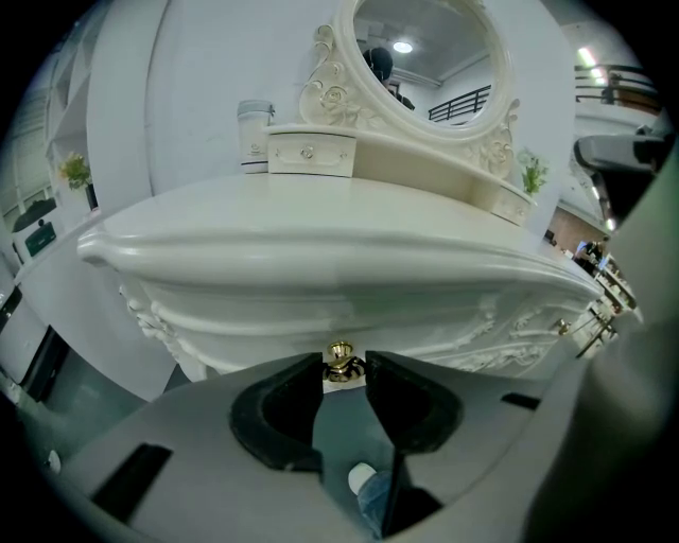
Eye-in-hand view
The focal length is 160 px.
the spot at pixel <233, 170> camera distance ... 38.1 centimeters.
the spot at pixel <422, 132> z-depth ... 30.6 centimeters.
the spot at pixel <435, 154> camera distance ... 26.2 centimeters.
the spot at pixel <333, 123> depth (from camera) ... 22.9 centimeters.
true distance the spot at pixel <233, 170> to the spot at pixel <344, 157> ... 35.8 centimeters.
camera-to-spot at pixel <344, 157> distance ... 27.1 centimeters.
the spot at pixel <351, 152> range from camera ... 26.7 centimeters.
